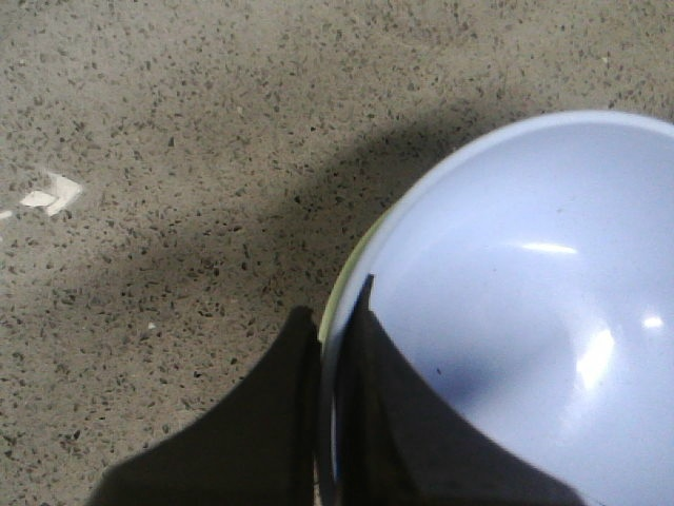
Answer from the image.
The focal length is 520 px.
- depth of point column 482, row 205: 0.154 metres
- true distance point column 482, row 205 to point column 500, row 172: 0.013 metres
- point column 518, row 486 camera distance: 0.061 metres
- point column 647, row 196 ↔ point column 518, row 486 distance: 0.124 metres
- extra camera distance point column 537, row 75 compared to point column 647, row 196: 0.069 metres
